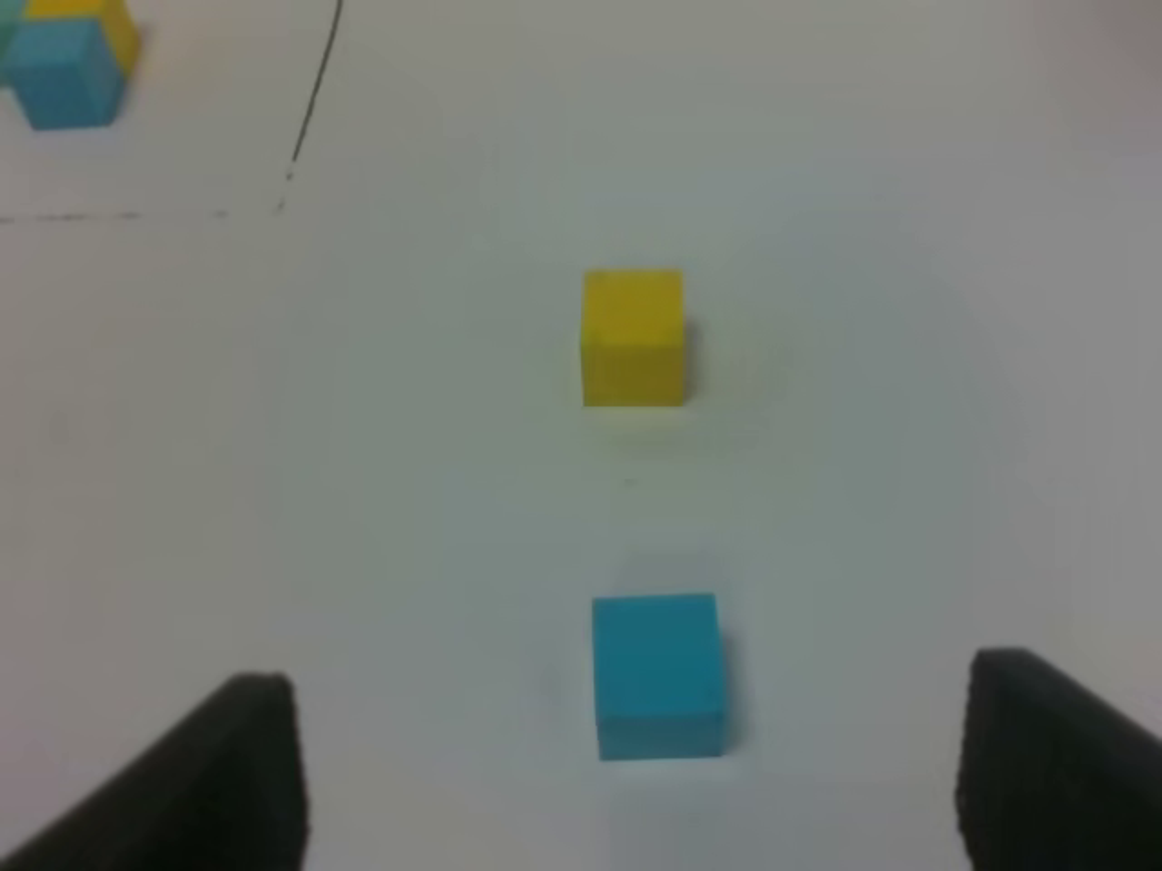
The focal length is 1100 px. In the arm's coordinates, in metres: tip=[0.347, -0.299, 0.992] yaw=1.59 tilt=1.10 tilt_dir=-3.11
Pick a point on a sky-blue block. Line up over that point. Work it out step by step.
Sky-blue block: pixel (659, 666)
Spot straight below the gripper: below the picture
Gap right in the picture ≈ 0.022 m
Gap up in the picture ≈ 0.113 m
Picture right, in the arm's axes = (cos(yaw), sin(yaw)) = (cos(1.59), sin(1.59)) = (-0.019, 1.000)
Picture up, in the arm's axes = (-sin(yaw), cos(yaw)) = (-1.000, -0.019)
Move = gap right * picture right + gap up * picture up = 0.022 * (-0.019, 1.000) + 0.113 * (-1.000, -0.019) = (-0.113, 0.020) m
Target = tip + move = (0.347, -0.299) + (-0.113, 0.020) = (0.234, -0.279) m
Length of the move = sqrt((-0.113)^2 + 0.020^2) = 0.115 m
Lined up before the move (within 0.02 m)? 0.115 >= 0.02, so no
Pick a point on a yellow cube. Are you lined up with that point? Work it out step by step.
Yellow cube: pixel (636, 318)
Spot straight below the gripper: below the picture
Gap right in the picture ≈ 0.022 m
Gap up in the picture ≈ 0.260 m
Picture right, in the arm's axes = (cos(yaw), sin(yaw)) = (cos(1.59), sin(1.59)) = (-0.019, 1.000)
Picture up, in the arm's axes = (-sin(yaw), cos(yaw)) = (-1.000, -0.019)
Move = gap right * picture right + gap up * picture up = 0.022 * (-0.019, 1.000) + 0.260 * (-1.000, -0.019) = (-0.260, 0.017) m
Target = tip + move = (0.347, -0.299) + (-0.260, 0.017) = (0.087, -0.282) m
Length of the move = sqrt((-0.260)^2 + 0.017^2) = 0.261 m
Lined up (within 0.02 m)? 0.261 >= 0.02, so no
